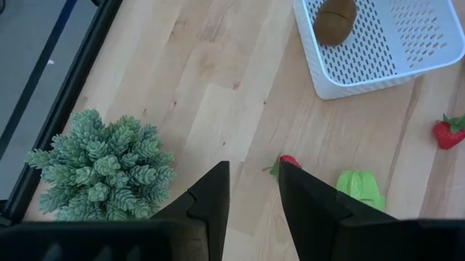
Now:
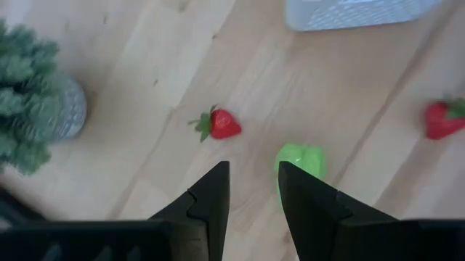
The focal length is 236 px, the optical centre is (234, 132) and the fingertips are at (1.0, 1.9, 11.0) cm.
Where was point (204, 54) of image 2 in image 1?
[259, 116]
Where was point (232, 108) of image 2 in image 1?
[290, 153]
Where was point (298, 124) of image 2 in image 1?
[344, 156]
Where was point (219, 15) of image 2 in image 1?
[264, 87]
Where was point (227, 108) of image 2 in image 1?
[286, 154]
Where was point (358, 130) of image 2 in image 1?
[389, 153]
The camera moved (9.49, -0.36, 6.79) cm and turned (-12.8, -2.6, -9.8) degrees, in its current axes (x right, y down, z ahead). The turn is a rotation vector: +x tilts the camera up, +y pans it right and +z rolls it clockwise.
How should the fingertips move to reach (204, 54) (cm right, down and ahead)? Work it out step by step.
Match in image 1: (259, 116)
Lens distortion: small
With the camera's turn undone = (259, 116) rotated by (12.8, 2.6, 9.8) degrees = (278, 67)
Disparity in x = 278 - 204 = 74 px
Pixels from centre = 278 - 234 = 44 px
Depth = (focal length * move right - pixels from centre * move ahead) / disparity = (236 * 9.49 - 44 * 6.79) / 74 = (2239.64 - 298.76) / 74 = 1940.88 / 74 = 26.2 cm
Right of the camera = (x - centre x) * depth / focal length = (204 - 234) * 26.2 / 236 = -3.3 cm
Down from the camera = (y - centre y) * depth / focal length = (54 - 132) * 26.2 / 236 = -8.7 cm
Offset = (right, down, depth) - fingertips = (-3.3, -8.7, 26.2) - (1.0, 1.9, 11.0) = (-4.3, -10.6, 15.2) cm
Would the fingertips close on that exact spot? no
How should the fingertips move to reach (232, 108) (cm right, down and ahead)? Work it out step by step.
Match in image 1: (290, 153)
Lens distortion: small
With the camera's turn undone = (290, 153) rotated by (12.8, 2.6, 9.8) degrees = (302, 111)
Disparity in x = 302 - 232 = 70 px
Pixels from centre = 302 - 234 = 68 px
Depth = (focal length * move right - pixels from centre * move ahead) / disparity = (236 * 9.49 - 68 * 6.79) / 70 = (2239.64 - 461.72) / 70 = 1777.92 / 70 = 25.4 cm
Right of the camera = (x - centre x) * depth / focal length = (232 - 234) * 25.4 / 236 = -0.2 cm
Down from the camera = (y - centre y) * depth / focal length = (108 - 132) * 25.4 / 236 = -2.6 cm
Offset = (right, down, depth) - fingertips = (-0.2, -2.6, 25.4) - (1.0, 1.9, 11.0) = (-1.2, -4.5, 14.4) cm
Would the fingertips close on that exact spot? no
